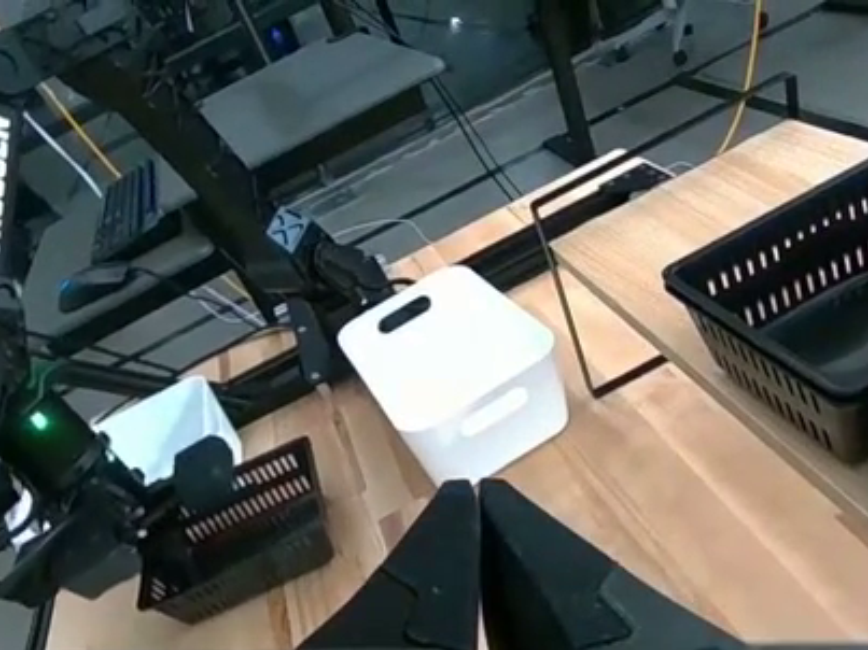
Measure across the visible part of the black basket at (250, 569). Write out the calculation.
Actual size ≈ 15.4 cm
Edge pixels: (140, 580), (319, 496)
Size in the image = sqrt((319 - 140)^2 + (580 - 496)^2) = 198 px
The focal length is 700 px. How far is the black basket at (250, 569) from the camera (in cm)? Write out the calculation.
Depth = focal length * actual size / size in the image = 700 * 15.4 / 198 = 54.4 cm
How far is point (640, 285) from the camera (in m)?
0.423
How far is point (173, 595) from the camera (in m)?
0.535
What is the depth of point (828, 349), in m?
0.332
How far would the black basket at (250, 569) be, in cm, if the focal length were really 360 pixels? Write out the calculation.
Depth = focal length * actual size / size in the image = 360 * 15.4 / 198 = 28.0 cm
